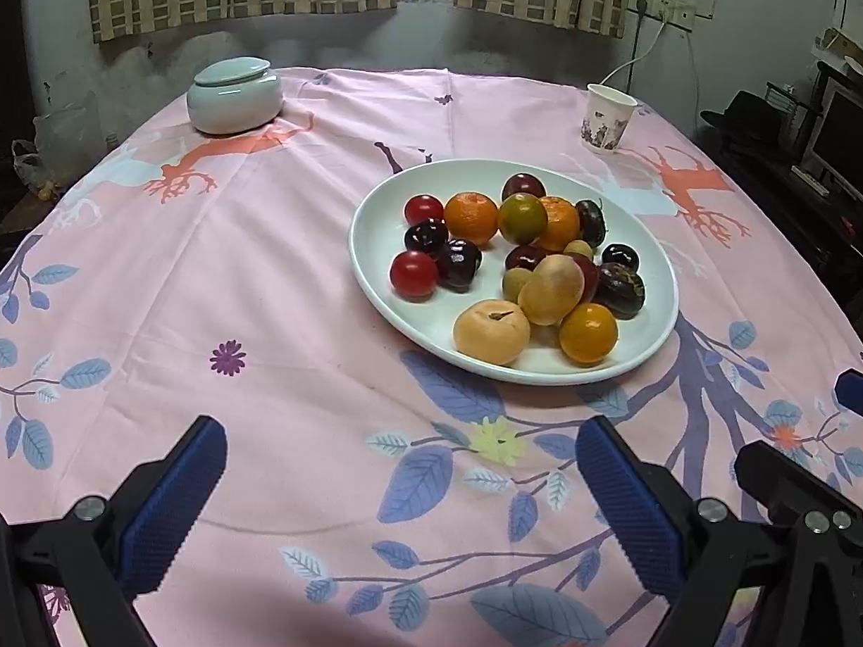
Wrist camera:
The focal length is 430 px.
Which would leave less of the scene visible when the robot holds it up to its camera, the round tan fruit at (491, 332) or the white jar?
The white jar

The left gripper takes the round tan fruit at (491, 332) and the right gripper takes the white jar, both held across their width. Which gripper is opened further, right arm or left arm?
Right arm

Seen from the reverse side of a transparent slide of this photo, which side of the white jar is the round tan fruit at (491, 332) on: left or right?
Left

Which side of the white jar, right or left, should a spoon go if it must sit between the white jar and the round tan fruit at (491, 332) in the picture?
Right

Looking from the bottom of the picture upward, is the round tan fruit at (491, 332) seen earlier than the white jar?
Yes

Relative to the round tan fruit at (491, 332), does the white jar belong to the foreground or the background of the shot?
The background

